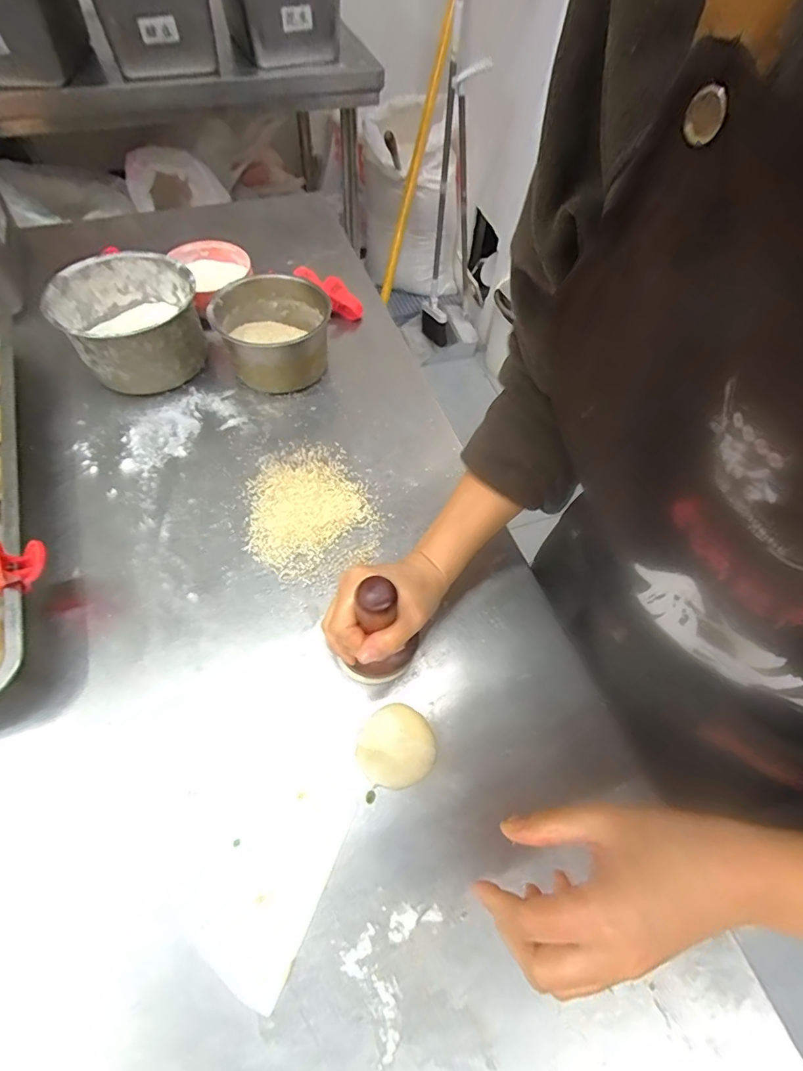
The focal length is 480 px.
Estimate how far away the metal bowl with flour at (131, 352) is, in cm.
56.4
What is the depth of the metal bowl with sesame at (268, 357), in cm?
57.6
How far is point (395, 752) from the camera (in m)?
0.370
